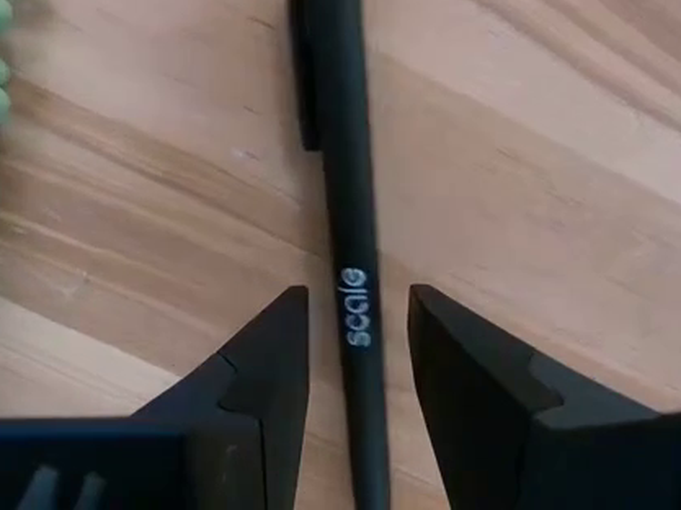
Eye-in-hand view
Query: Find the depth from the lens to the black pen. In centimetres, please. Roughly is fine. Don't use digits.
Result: Nine centimetres
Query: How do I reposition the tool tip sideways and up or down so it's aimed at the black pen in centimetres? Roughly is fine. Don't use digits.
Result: One centimetre to the left and six centimetres up
